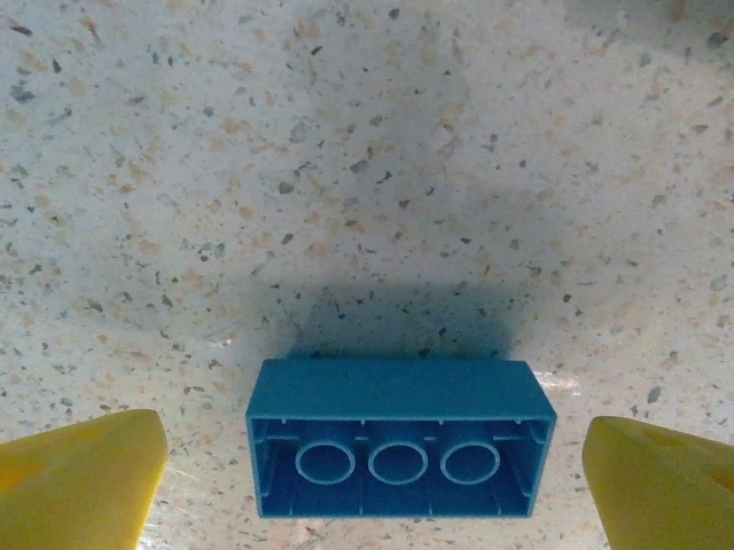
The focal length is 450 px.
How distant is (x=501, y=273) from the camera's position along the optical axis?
103 mm

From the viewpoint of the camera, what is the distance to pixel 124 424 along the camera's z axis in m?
0.08

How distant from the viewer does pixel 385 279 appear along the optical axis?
0.10 metres

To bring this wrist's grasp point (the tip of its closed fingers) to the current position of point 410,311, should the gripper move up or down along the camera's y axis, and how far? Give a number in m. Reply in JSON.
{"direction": "up", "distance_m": 0.025}

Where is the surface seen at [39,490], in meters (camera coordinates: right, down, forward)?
(-0.045, 0.030, 0.061)

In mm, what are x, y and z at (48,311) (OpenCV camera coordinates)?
(-76, 9, 106)

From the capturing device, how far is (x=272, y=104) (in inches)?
3.45

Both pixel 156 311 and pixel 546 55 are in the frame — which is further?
pixel 156 311

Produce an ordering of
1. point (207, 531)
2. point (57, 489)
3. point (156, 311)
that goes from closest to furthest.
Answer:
point (57, 489), point (156, 311), point (207, 531)

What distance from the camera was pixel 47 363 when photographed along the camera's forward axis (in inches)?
4.40

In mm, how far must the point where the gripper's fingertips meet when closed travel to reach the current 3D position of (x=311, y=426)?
13

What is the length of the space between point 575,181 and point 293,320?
0.07 meters

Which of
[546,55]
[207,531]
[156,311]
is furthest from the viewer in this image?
[207,531]

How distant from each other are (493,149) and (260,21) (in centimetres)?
5.1

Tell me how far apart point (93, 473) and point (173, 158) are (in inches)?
2.36

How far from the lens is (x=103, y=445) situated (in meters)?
0.07

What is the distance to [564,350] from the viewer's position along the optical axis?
0.11m

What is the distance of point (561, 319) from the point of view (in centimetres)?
10.9

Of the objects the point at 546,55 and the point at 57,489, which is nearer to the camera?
the point at 57,489

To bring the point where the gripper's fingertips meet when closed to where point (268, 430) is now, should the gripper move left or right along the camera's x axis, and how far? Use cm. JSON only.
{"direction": "left", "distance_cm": 2.3}

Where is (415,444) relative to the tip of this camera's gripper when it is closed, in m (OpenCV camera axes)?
(0.009, 0.002, 0.001)

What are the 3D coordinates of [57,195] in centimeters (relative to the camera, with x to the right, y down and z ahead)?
(-6.6, -1.7, 9.4)

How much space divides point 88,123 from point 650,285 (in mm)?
129

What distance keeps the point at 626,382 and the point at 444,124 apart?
8.4cm

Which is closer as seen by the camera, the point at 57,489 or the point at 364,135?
the point at 57,489

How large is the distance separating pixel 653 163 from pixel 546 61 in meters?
0.03

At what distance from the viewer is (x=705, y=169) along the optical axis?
9.4 centimetres
